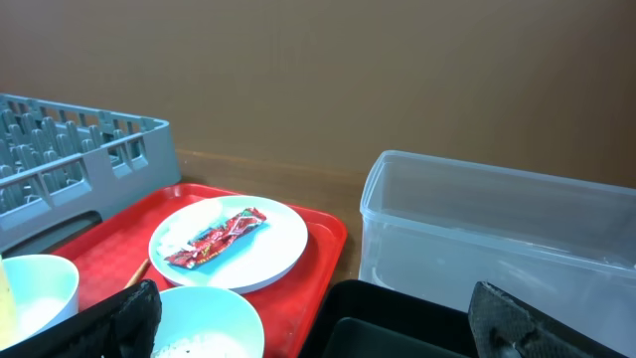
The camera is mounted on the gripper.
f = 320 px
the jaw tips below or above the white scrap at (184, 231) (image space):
below
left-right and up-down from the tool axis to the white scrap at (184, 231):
166 millimeters to the left, 158 millimeters down
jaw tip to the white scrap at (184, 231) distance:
353 millimeters
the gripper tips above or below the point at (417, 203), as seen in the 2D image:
below
